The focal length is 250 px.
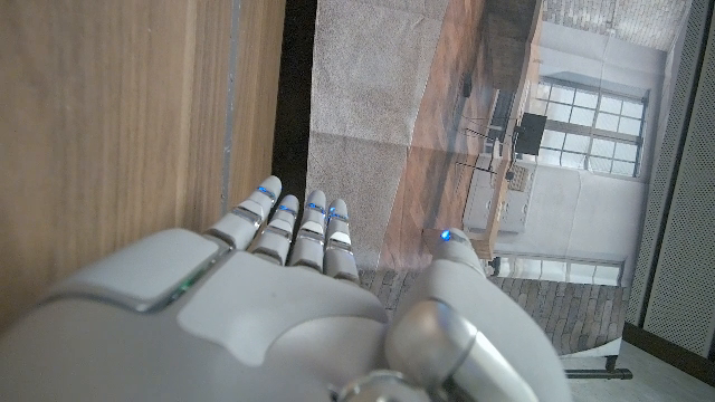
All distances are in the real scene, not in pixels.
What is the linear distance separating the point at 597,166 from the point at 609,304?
313 mm

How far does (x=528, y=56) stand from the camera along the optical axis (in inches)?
19.36

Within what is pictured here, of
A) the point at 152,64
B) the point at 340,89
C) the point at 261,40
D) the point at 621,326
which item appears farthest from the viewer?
the point at 621,326

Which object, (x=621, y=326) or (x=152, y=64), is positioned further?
(x=621, y=326)

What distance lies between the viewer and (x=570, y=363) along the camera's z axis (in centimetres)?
60.0

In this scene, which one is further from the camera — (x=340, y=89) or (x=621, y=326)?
(x=621, y=326)

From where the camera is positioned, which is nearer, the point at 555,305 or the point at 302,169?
the point at 302,169

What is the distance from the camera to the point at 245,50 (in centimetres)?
26.8

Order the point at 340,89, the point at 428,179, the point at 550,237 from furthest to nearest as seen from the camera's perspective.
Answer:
the point at 550,237 → the point at 428,179 → the point at 340,89

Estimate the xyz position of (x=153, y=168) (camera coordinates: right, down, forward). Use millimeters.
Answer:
(-114, -21, 142)

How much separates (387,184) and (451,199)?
140 mm

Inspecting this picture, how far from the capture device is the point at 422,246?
509 millimetres

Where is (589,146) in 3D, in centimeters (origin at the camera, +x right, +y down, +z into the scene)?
(51.3, -12.0, 53.6)

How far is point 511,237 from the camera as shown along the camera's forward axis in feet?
1.76

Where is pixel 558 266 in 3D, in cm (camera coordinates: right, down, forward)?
(46.7, 12.5, 56.3)

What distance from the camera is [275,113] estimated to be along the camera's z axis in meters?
0.46

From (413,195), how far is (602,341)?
0.60m

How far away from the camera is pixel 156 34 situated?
13.3cm

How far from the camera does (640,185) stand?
567mm

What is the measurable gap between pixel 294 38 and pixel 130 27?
405 mm

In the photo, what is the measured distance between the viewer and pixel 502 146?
0.51m

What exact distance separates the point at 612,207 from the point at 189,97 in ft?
2.66

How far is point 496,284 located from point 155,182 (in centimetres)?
61.5
